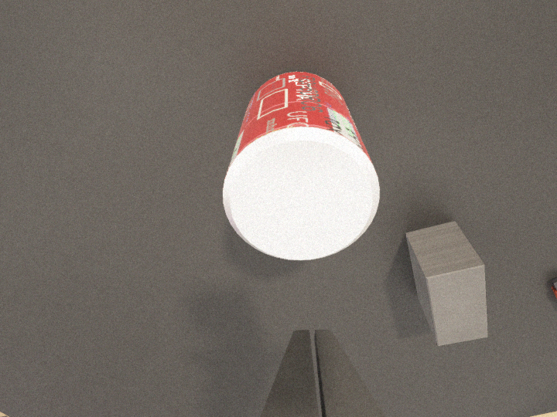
How long would a straight line from the can at (299, 171) to the point at (363, 97) be, in metres? Round it. Return JSON. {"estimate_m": 0.12}
How far is the point at (230, 29) located from the block at (449, 283), in metres? Round it. Return JSON. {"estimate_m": 0.23}
What depth would a depth sensor at the camera report for the can at (299, 171), in metres? Round it. Return JSON. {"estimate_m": 0.15}
Give an estimate of the distance between the point at (389, 146) and the point at (244, 286). Answer in metres. Round it. Return JSON. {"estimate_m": 0.19}
Give the depth of the point at (307, 255) relative to the camera. Answer in metres. Round it. Return JSON. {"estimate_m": 0.18}
I want to know how far the point at (399, 161) is from the point at (307, 255). Answer in metres. Round it. Return JSON. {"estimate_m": 0.13}
What is the depth value of the point at (244, 286), in metres? Round it. Return JSON. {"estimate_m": 0.35}
What is the distance between the camera and the block at (449, 283), in metres? Round it. Return JSON. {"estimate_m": 0.26}
